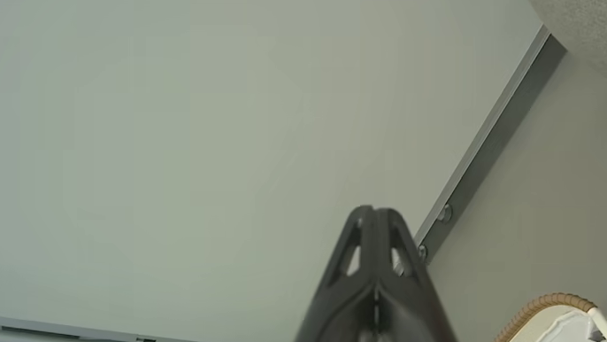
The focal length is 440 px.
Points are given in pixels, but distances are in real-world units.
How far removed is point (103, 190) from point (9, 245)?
0.182m

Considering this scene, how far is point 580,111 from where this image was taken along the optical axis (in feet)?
1.906

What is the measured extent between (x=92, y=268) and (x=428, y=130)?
1.961 feet

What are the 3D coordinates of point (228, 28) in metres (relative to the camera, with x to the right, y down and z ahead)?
(-0.095, -0.183, 0.581)

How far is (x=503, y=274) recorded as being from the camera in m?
0.648

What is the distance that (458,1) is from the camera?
0.577m

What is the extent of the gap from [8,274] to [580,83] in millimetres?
938

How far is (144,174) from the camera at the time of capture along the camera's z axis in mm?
678

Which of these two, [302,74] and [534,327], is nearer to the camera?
[534,327]

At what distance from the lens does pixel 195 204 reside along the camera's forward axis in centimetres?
71.2

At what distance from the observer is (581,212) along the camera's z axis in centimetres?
53.3

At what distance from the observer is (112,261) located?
0.755 m

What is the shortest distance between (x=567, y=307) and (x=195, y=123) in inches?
20.45

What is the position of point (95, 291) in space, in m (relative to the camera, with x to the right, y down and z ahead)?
(-0.356, 0.209, 0.786)

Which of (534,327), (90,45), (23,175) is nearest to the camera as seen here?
(534,327)

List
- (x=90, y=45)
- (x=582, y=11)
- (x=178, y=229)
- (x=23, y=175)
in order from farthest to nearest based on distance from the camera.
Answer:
(x=178, y=229)
(x=23, y=175)
(x=90, y=45)
(x=582, y=11)

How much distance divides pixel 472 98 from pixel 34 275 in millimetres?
760

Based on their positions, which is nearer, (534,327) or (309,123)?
(534,327)

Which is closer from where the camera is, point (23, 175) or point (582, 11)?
point (582, 11)

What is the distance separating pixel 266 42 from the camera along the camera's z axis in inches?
23.34

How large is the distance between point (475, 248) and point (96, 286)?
65.8cm

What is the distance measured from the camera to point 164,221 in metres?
0.725

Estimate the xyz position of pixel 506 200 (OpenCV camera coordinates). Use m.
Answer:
(0.337, 0.050, 0.684)
